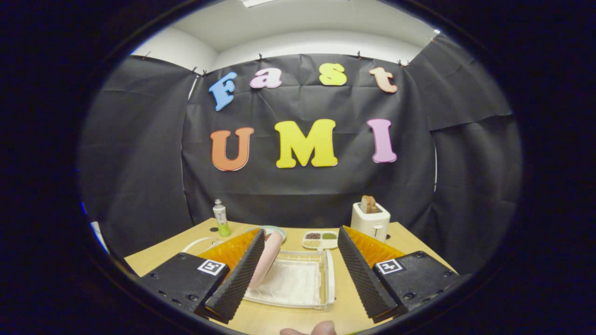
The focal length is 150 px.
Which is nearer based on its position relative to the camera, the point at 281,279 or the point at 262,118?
the point at 281,279

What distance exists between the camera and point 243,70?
78.0 cm

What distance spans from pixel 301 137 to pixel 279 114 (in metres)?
0.207

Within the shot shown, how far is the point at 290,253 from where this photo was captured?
40.3cm

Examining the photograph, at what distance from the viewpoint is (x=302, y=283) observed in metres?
0.297

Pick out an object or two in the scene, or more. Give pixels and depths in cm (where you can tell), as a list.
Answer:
- toaster (371, 219): 46.9 cm
- plate (281, 235)
- small dish (321, 239): 58.1 cm
- bottle (220, 217): 55.6 cm
- table (409, 241): 43.8 cm
- rack (321, 279): 31.2 cm

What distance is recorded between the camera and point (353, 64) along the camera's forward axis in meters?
0.765

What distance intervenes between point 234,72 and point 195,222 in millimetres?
1278

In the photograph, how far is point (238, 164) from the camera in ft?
2.664

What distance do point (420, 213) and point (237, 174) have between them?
1217mm

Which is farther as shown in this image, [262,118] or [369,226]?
[262,118]

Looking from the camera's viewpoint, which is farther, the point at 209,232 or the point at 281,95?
the point at 281,95

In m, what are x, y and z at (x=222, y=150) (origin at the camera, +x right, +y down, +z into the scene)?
(-0.485, -0.143, 0.811)

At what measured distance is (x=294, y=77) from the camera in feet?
2.572

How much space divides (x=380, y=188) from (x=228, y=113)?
107.0cm

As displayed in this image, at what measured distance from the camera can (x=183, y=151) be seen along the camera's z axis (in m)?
0.773

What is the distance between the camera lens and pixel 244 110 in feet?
2.614

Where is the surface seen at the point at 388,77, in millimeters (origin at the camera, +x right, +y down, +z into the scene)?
(625, -779, 730)
